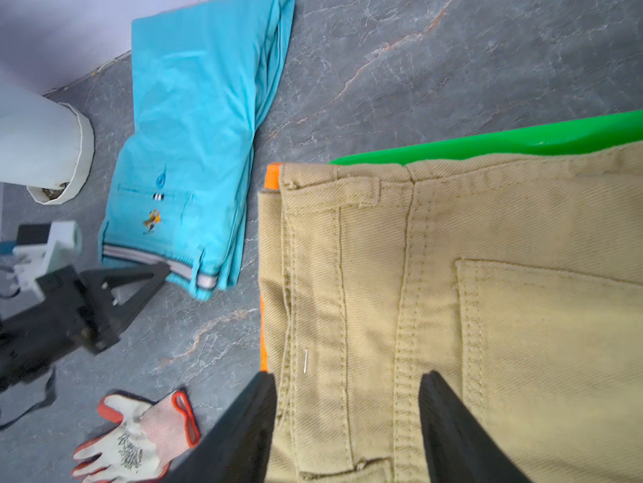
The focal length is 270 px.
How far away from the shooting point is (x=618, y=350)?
125 mm

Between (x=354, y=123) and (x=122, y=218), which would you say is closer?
(x=354, y=123)

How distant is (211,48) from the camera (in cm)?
34.3

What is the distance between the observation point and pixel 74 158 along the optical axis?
1.465 feet

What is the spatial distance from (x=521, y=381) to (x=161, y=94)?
470mm

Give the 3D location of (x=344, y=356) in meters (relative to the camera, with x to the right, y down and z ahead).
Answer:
(0.014, 0.064, 0.161)

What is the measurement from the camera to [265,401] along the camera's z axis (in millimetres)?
88

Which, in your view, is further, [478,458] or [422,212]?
[422,212]

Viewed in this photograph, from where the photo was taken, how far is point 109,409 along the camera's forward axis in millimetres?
402

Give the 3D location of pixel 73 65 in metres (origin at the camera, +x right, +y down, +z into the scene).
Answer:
(-0.412, -0.275, 0.481)

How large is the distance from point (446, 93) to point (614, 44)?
136 mm

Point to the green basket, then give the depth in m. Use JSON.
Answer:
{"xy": [541, 140], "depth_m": 0.147}

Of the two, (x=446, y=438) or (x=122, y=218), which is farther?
(x=122, y=218)

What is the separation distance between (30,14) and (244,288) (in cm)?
46.6

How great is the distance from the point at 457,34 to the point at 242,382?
423 millimetres

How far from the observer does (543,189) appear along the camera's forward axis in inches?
4.86

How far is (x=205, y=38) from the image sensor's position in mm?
348

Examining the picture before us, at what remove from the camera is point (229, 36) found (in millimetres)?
330
